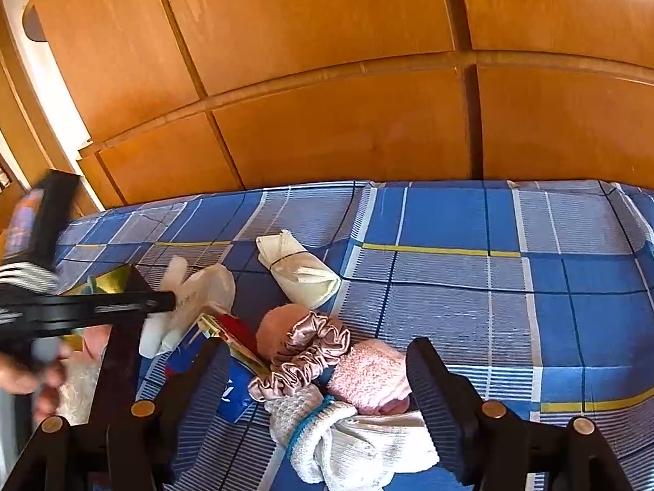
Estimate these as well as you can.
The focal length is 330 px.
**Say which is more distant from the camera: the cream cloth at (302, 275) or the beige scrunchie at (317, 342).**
the cream cloth

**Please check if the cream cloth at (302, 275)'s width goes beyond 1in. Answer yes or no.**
yes

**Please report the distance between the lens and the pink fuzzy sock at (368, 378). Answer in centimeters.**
19.9cm

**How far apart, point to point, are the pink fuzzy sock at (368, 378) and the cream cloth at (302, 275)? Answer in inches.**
4.9in

